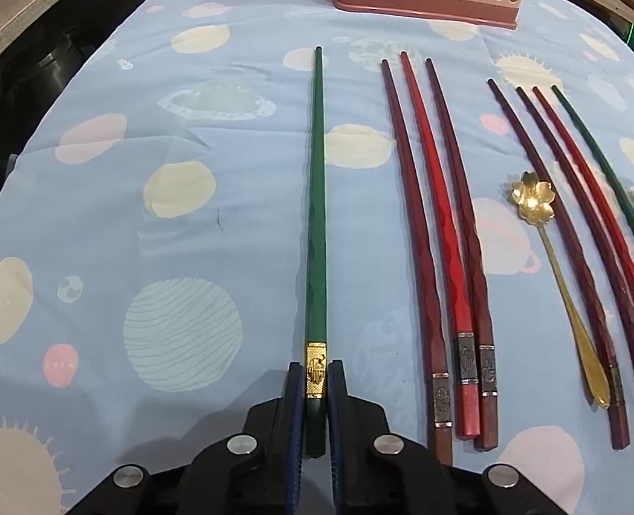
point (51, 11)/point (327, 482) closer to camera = point (327, 482)
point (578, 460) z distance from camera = 10.8 cm
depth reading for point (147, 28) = 25.4 cm
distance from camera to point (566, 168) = 18.2 cm
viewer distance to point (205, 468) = 6.4 cm
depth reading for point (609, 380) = 12.1 cm
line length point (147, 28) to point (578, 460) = 41.0 cm
